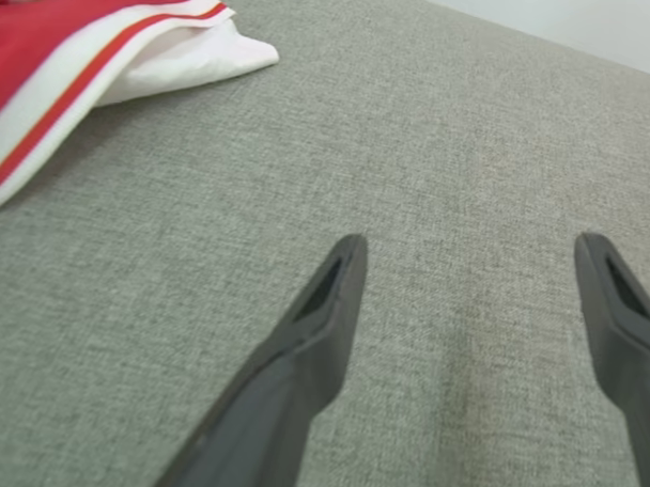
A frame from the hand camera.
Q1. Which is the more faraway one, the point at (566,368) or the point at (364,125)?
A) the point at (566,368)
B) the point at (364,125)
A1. B

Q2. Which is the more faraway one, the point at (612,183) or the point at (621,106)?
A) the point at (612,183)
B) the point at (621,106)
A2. B

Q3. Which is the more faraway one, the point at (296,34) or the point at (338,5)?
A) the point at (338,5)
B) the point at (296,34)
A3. A

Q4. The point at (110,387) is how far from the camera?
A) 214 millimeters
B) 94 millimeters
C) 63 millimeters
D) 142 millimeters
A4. D

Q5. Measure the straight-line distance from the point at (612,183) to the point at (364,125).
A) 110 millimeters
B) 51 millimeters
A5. A

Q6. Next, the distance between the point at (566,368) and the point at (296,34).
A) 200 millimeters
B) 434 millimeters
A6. A

